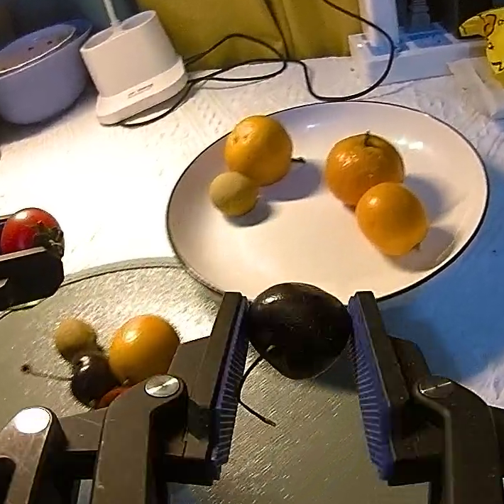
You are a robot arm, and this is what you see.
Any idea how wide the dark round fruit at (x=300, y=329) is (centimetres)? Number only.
2.7
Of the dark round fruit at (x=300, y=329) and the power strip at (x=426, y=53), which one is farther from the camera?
power strip
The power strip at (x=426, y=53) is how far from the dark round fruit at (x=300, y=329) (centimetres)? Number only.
31.5
